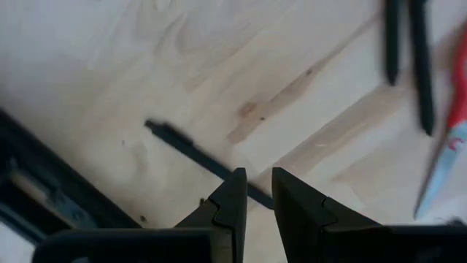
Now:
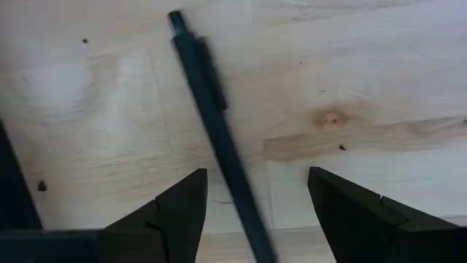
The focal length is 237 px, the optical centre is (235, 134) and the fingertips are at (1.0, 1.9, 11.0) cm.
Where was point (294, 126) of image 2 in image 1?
[234, 122]
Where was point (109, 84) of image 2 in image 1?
[143, 154]
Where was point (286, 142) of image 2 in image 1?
[237, 131]
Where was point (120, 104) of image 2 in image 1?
[153, 160]
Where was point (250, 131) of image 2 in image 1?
[215, 138]
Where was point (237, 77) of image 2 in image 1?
[194, 120]
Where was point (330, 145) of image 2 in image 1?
[257, 120]
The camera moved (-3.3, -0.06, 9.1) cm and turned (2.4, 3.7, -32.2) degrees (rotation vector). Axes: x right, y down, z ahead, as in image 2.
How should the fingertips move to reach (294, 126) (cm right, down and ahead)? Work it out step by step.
Same point in image 1: (234, 122)
Lens distortion: small
Corrected for the turn = (234, 122) rotated by (-2.4, -3.7, 32.2) degrees = (223, 129)
Disparity in x = 223 − 294 = -71 px
Pixels from centre = 223 − 235 = -12 px
Depth = (focal length × move right − pixels from centre × move ahead) / disparity = (237 × (-3.3) − (-12) × 9.1) / (-71) = (-782.1 − (-109.2)) / (-71) = -672.9 / (-71) = 9.5 cm
Right of the camera = (x − centre x) × depth / focal length = (294 − 235) × 9.5 / 237 = 2.4 cm
Down from the camera = (y − centre y) × depth / focal length = (126 − 134) × 9.5 / 237 = -0.3 cm
Offset = (right, down, depth) − fingertips = (2.4, -0.3, 9.5) − (1.0, 1.9, 11.0) = (1.4, -2.2, -1.5) cm
Between the fingers? no
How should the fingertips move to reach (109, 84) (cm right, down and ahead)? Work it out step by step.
Same point in image 1: (143, 154)
Lens distortion: small
Corrected for the turn = (143, 154) rotated by (-2.4, -3.7, 32.2) degrees = (127, 106)
Disparity in y = 106 − 84 = 22 px
Pixels from centre = 106 − 134 = -28 px
Depth = (focal length × move down − pixels from centre × move ahead) / disparity = (237 × (-0.06) − (-28) × 9.1) / 22 = (-14.22 − (-254.8)) / 22 = 240.58 / 22 = 10.9 cm
Right of the camera = (x − centre x) × depth / focal length = (109 − 235) × 10.9 / 237 = -5.8 cm
Down from the camera = (y − centre y) × depth / focal length = (84 − 134) × 10.9 / 237 = -2.3 cm
Offset = (right, down, depth) − fingertips = (-5.8, -2.3, 10.9) − (1.0, 1.9, 11.0) = (-6.8, -4.2, -0.1) cm
Between the fingers? no
